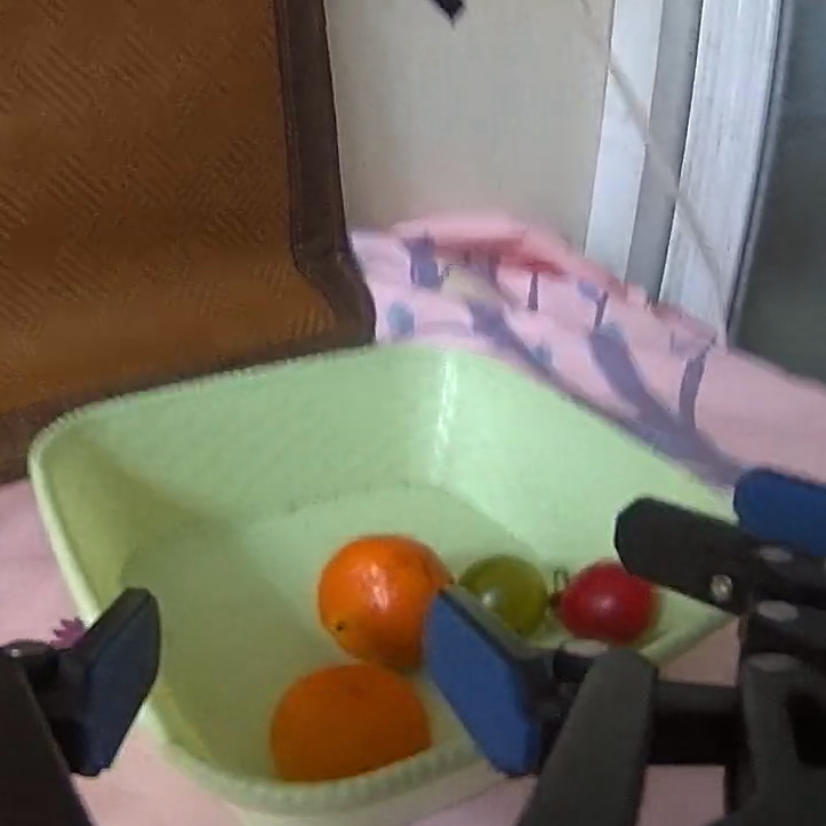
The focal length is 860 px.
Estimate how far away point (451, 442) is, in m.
0.320
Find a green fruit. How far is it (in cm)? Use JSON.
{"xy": [510, 585], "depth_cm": 23.4}
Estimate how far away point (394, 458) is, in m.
0.325
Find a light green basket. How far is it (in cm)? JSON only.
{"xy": [217, 492], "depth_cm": 30.0}
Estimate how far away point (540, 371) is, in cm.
42.7
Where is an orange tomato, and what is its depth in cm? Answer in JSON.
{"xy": [338, 720], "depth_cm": 18.5}
